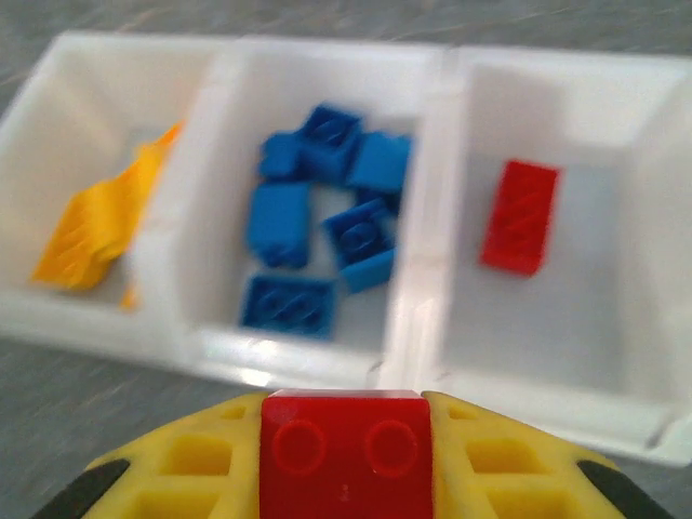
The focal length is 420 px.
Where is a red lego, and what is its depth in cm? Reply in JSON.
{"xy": [344, 454], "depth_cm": 6.8}
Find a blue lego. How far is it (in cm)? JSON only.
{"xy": [289, 305], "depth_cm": 22.9}
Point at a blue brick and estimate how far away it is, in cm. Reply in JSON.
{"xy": [361, 242], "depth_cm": 22.1}
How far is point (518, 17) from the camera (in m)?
0.34
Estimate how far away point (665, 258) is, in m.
0.20
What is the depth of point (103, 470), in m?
0.06
